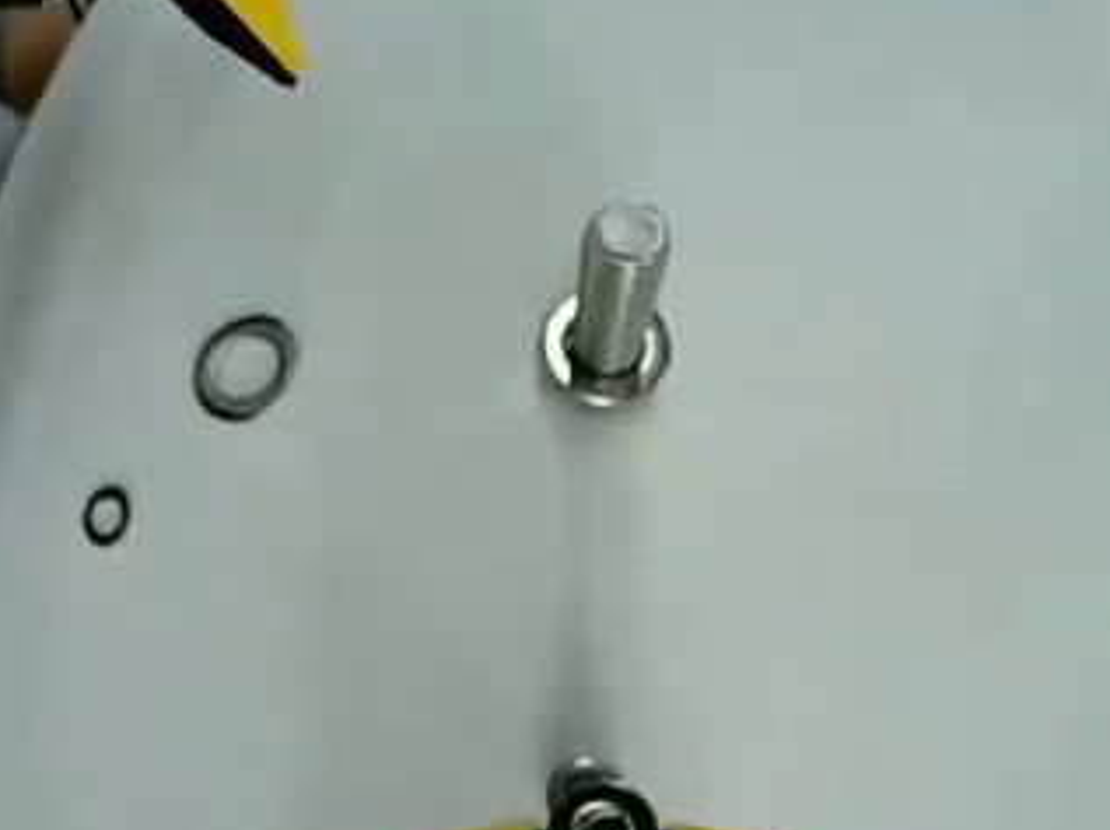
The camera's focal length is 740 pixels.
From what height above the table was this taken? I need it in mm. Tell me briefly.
The lens's height over the table is 193mm.
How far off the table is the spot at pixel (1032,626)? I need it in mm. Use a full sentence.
Measured up from the table, the spot at pixel (1032,626) is at 0mm.
